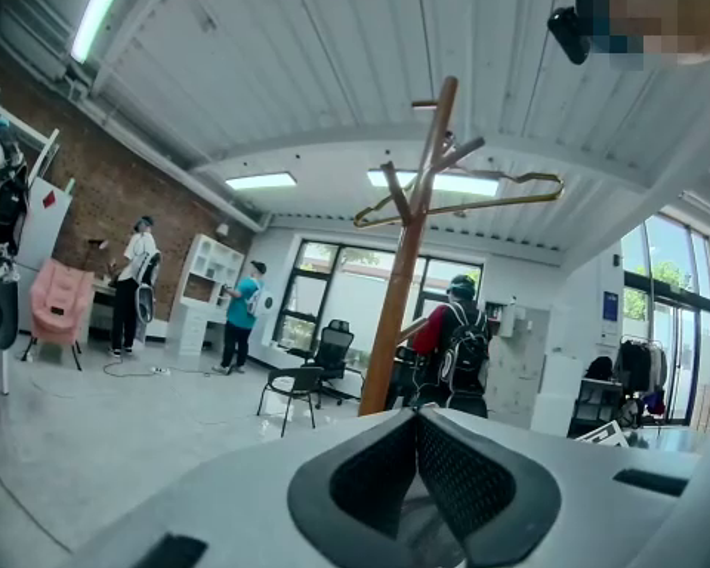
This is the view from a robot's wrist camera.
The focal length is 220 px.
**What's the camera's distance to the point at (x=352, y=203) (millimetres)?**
Approx. 3511 mm.

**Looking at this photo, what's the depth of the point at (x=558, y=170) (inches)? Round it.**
Approx. 58 in.

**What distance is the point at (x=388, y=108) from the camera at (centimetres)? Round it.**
Approx. 170 cm.

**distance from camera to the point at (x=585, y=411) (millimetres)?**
Approx. 1742 mm.

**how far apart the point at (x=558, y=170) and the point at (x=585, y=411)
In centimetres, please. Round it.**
Approx. 315 cm.

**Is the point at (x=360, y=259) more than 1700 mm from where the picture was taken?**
Yes.

